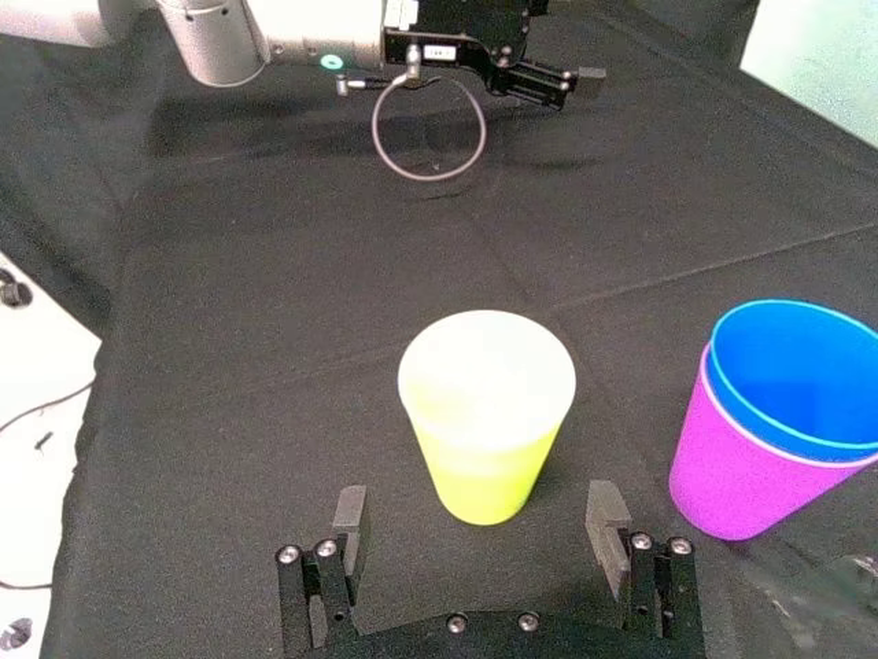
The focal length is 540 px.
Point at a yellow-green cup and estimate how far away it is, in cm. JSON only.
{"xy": [486, 376], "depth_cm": 21.9}
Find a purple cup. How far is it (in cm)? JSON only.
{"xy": [736, 483], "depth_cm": 19.5}
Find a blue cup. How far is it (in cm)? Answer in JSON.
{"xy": [790, 363], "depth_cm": 21.6}
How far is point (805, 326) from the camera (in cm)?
20.3
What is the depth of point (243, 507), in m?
0.251
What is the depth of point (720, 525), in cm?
22.3
